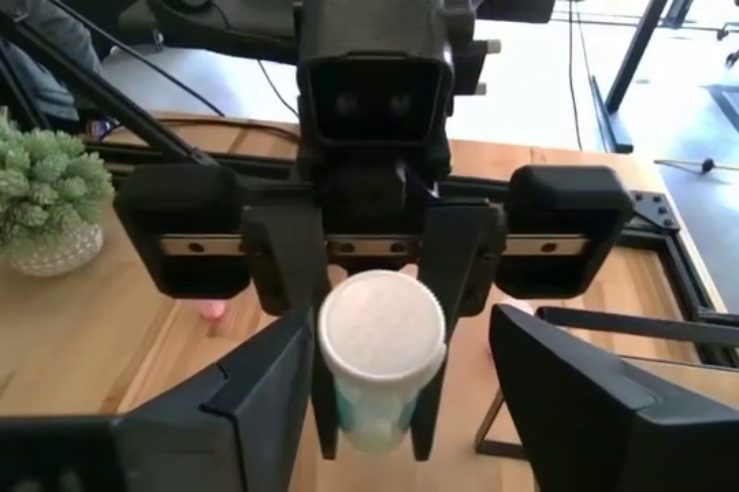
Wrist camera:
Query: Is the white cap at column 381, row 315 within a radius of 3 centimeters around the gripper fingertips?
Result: Yes.
